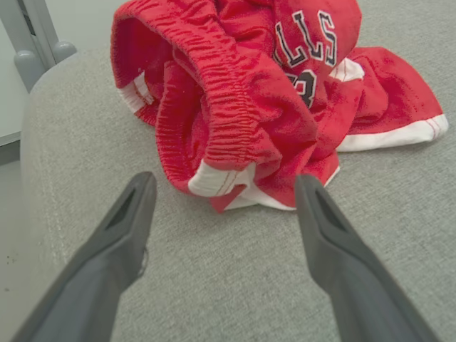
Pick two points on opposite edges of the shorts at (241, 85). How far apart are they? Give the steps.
Actual size ≈ 12.7 cm
Edges: (156, 133), (361, 20)
Size in the image = sqrt((361 - 156)^2 + (133 - 20)^2) = 234 px
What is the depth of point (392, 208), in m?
0.176
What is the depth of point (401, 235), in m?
0.165
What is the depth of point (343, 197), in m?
0.184
